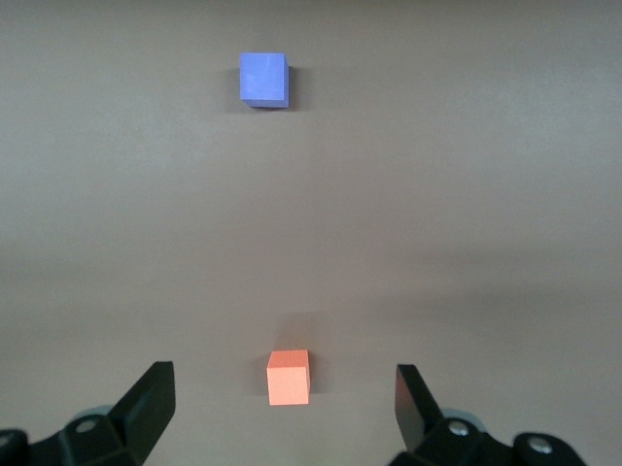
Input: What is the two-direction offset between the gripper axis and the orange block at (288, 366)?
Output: 2.5 cm left, 19.2 cm down
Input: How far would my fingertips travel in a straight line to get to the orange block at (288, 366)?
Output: ~44.4 cm
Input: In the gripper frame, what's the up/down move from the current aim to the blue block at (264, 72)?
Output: 23.4 cm up
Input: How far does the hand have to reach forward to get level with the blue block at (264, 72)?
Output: ~36.0 cm
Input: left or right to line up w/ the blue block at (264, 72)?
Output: left
